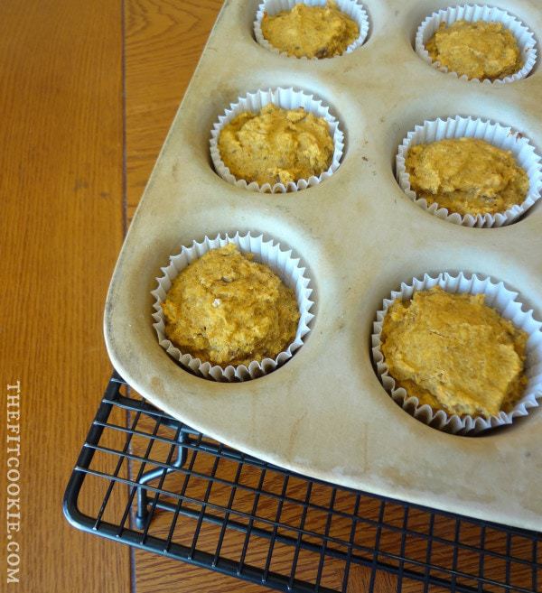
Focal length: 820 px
* **the baked muffin located at (455,352) width across:** 60 millimetres
* **estimated width of the white paper liner located at (262,256):** 66 millimetres
* **Distance (the baked muffin located at (455,352), the white paper liner located at (262,256)):** 90 millimetres
* **camera-to-white paper liner located at (262,256) distance:** 347 millimetres
